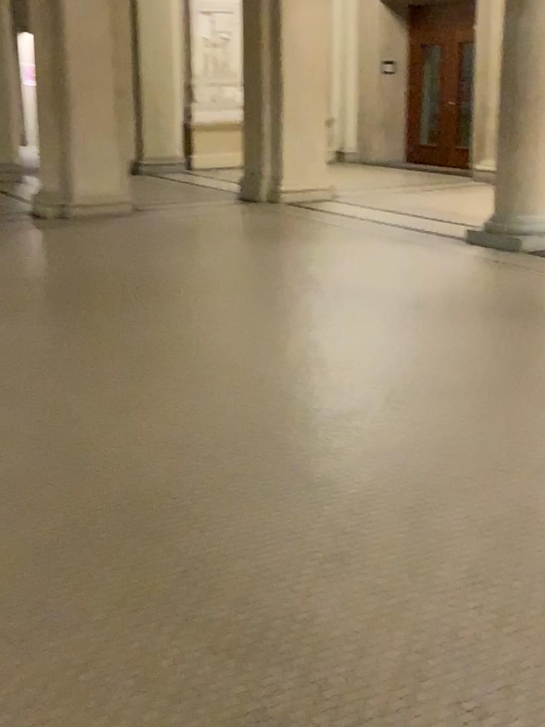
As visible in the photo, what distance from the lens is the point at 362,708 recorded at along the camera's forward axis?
2.60 m

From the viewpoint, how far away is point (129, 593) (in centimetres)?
317

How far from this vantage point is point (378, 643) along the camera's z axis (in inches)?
114

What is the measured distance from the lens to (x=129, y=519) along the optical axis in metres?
3.70

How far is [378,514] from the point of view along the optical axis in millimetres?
3725

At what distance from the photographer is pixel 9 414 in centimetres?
483

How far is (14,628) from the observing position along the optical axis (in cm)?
297

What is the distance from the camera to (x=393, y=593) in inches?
125

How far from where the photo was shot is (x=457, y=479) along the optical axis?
13.2ft
